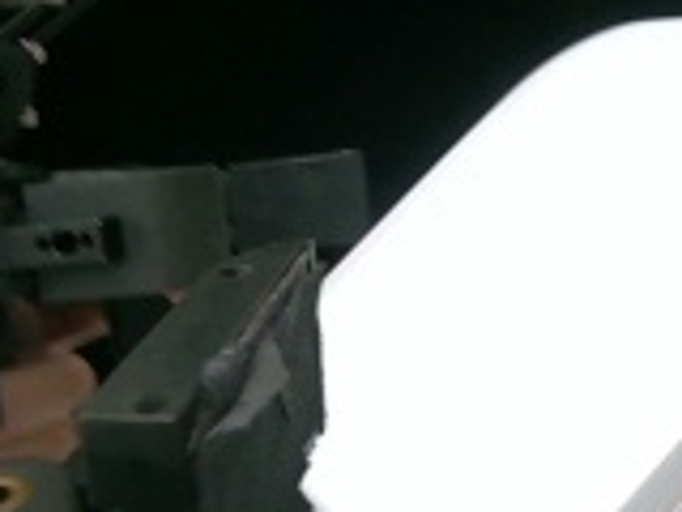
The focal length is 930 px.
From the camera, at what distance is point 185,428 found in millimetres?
71

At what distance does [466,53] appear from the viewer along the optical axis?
124.0cm

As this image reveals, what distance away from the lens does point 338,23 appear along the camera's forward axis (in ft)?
3.844

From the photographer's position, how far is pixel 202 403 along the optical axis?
0.244 ft

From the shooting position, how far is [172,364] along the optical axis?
0.257ft

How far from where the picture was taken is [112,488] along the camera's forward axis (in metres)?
0.071

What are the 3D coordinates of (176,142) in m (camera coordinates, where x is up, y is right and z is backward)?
(0.132, -0.183, -1.140)

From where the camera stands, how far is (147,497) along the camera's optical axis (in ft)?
0.235

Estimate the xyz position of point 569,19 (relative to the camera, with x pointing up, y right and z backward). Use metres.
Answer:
(0.339, 0.325, -1.286)

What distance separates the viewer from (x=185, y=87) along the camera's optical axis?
1.129 meters

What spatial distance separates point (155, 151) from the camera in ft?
3.725
